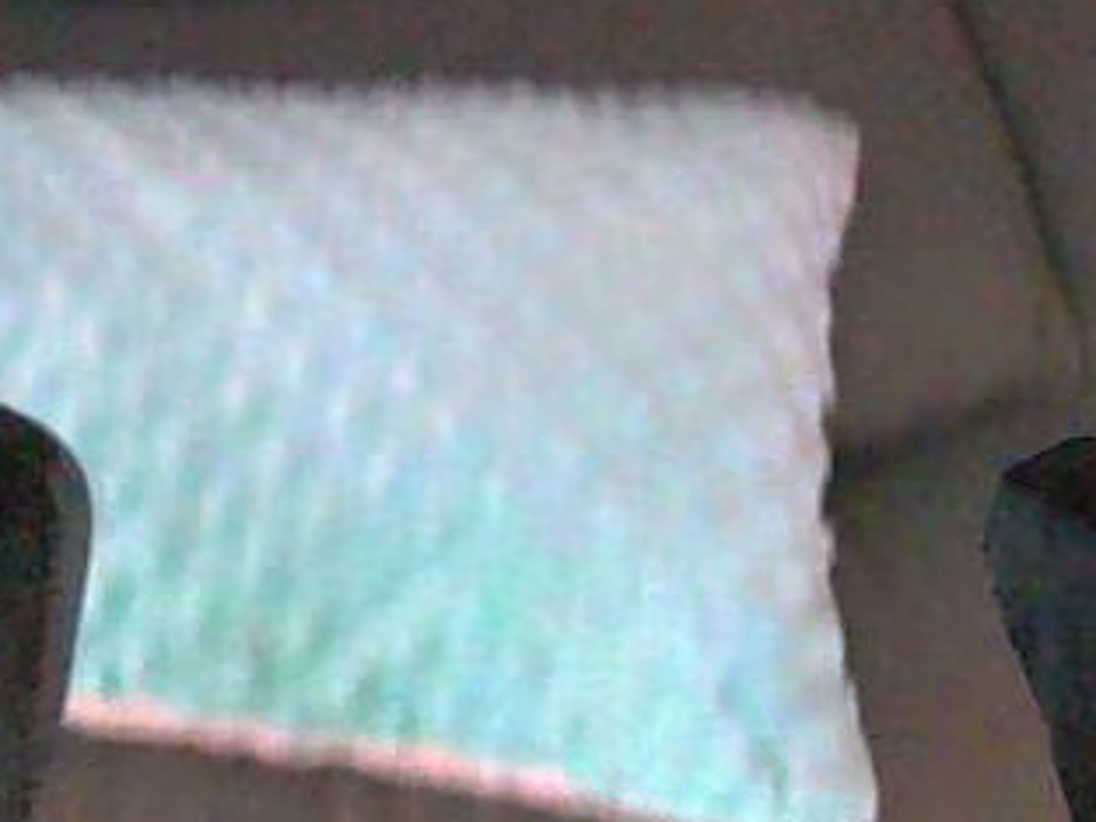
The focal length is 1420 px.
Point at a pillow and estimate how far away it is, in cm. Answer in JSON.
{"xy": [435, 383], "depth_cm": 34.9}
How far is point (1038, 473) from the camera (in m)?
0.099
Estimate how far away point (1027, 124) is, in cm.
51.8
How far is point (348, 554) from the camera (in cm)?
33.8
